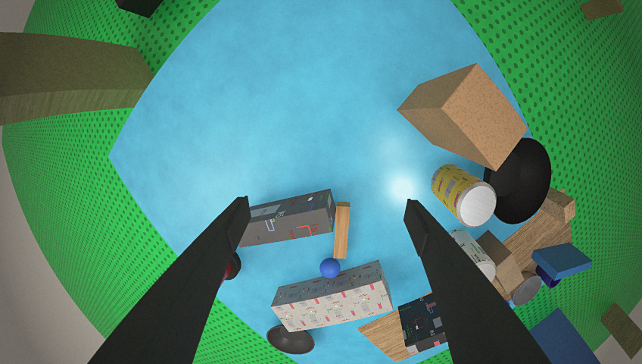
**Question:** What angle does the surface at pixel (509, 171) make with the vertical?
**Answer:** 90°

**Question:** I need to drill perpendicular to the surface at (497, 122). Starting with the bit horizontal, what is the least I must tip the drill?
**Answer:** 90°

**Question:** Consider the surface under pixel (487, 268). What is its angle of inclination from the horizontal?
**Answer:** 1°

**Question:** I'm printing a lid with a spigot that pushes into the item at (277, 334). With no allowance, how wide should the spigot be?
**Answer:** 11.3 centimeters

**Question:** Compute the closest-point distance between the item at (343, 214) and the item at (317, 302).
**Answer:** 3.8 centimeters

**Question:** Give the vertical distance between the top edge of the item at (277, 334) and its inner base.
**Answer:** 2.8 centimeters

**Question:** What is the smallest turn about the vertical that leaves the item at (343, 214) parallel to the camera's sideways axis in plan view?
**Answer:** 89°

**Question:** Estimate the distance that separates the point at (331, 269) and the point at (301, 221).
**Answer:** 13.7 centimeters

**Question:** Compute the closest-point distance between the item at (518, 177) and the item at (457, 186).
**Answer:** 1.4 centimeters

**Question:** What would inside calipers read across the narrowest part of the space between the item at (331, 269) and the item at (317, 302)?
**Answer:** 0.7 centimeters

